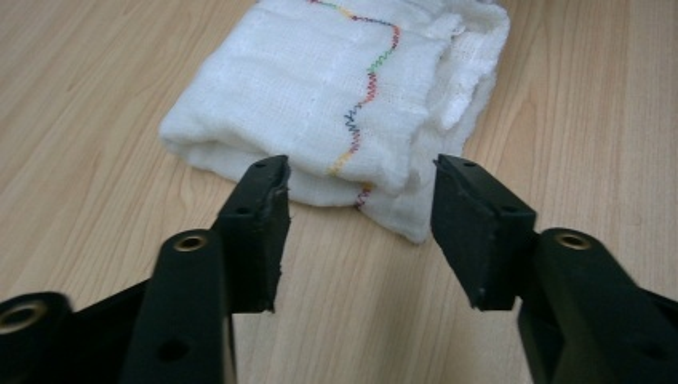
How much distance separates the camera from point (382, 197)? 14.7 centimetres
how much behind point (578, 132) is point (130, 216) 3.3 centimetres
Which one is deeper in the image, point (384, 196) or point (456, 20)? point (456, 20)
